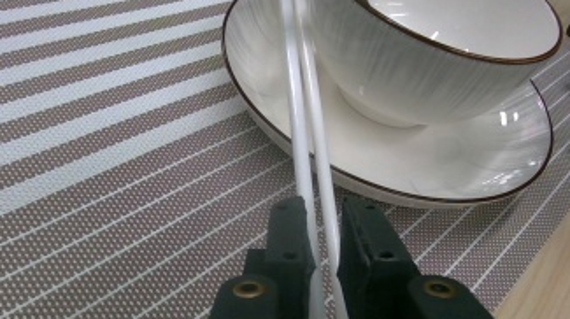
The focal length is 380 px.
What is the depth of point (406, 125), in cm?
20.4
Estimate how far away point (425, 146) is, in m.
0.206
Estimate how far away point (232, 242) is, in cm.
15.7
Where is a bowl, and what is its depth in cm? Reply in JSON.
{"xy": [428, 55], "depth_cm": 13.9}
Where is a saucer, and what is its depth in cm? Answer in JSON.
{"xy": [462, 163], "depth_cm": 20.3}
